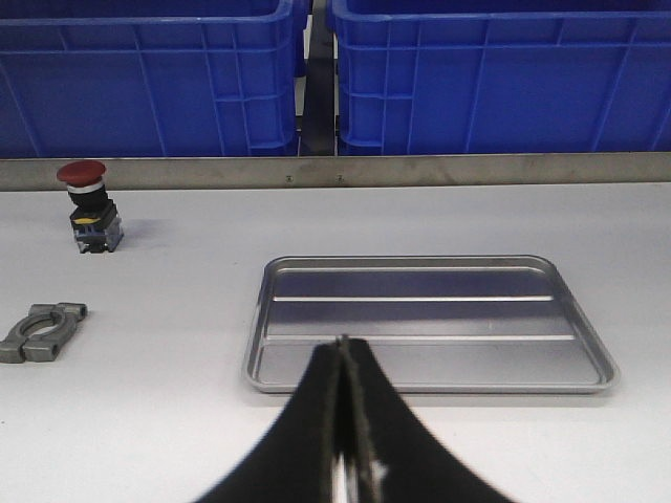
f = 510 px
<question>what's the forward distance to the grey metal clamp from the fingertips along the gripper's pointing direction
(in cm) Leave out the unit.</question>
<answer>20.2</answer>
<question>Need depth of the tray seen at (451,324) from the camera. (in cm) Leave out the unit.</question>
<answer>36.6</answer>
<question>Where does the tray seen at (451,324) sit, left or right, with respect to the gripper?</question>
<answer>right</answer>
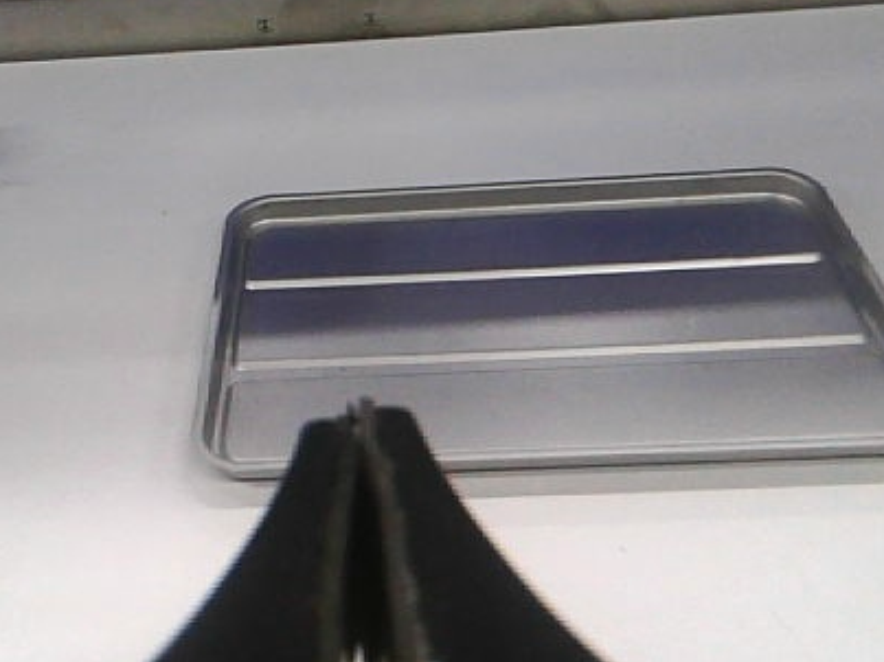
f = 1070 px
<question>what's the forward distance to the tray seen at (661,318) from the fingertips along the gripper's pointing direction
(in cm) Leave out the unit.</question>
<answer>23.5</answer>
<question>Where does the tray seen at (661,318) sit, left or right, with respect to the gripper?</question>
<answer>right</answer>
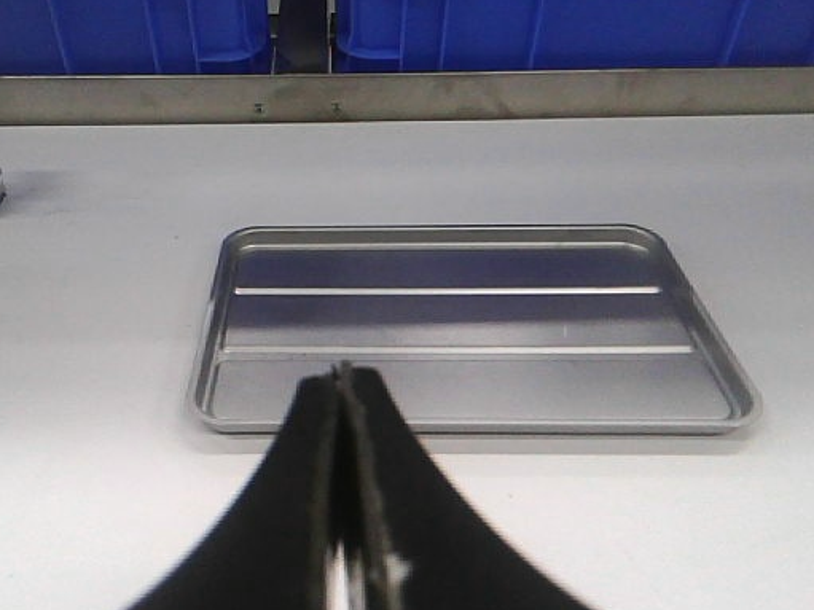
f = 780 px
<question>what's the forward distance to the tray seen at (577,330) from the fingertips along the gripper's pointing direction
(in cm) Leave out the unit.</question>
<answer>22.1</answer>
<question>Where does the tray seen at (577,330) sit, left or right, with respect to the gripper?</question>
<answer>right</answer>
